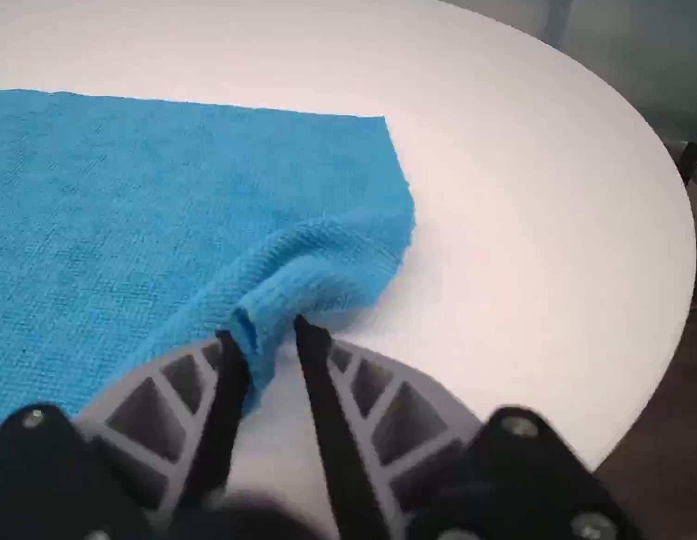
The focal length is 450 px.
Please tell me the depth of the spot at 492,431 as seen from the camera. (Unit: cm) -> 8.1 centimeters.
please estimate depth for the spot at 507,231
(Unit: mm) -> 217 millimeters.
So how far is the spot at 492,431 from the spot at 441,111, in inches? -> 10.7 inches.
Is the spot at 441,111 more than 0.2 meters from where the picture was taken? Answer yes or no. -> Yes.
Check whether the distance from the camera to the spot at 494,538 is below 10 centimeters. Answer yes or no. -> Yes.
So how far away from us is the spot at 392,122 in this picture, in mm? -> 287 millimeters.
